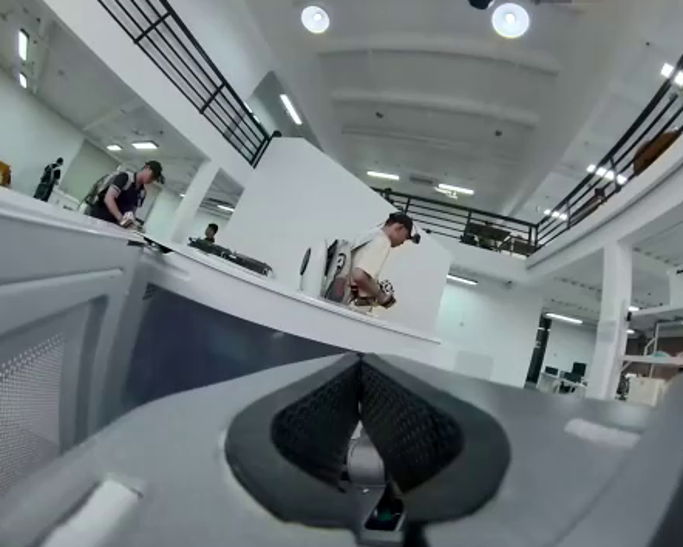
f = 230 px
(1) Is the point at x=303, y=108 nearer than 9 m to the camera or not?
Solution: Yep
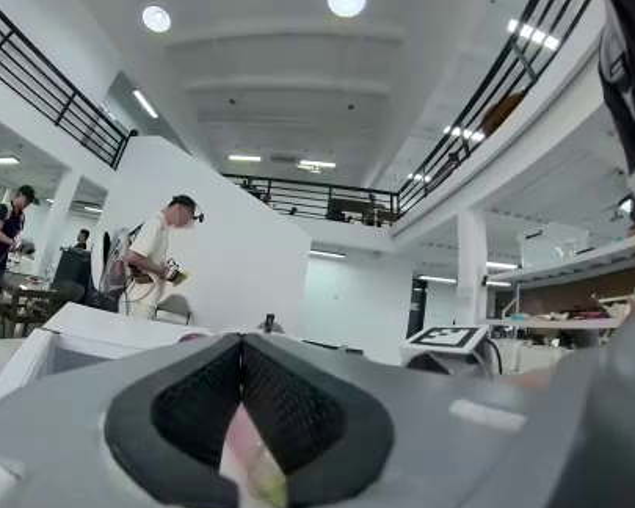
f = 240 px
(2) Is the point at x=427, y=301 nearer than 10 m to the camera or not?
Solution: Yep
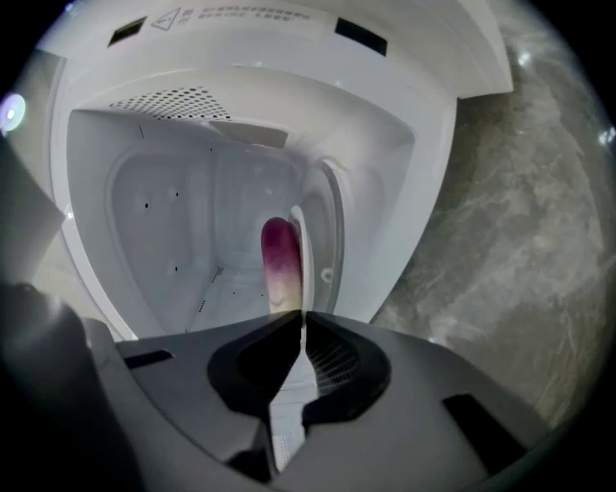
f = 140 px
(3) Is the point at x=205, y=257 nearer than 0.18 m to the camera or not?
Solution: Nope
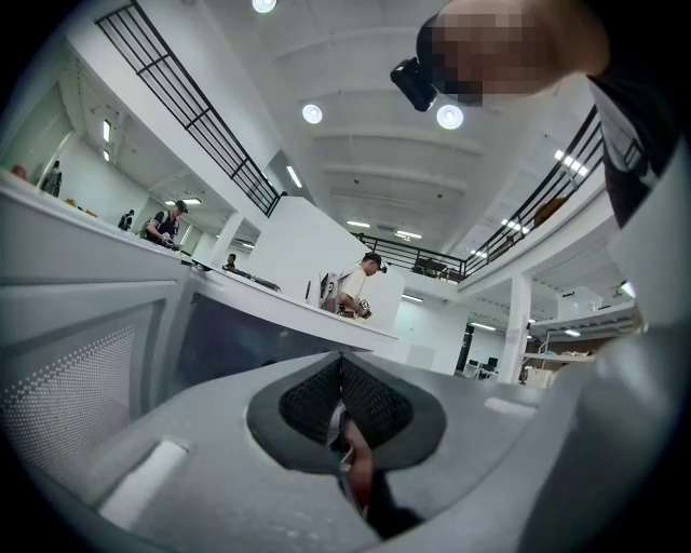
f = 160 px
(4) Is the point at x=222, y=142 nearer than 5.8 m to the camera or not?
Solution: Yep
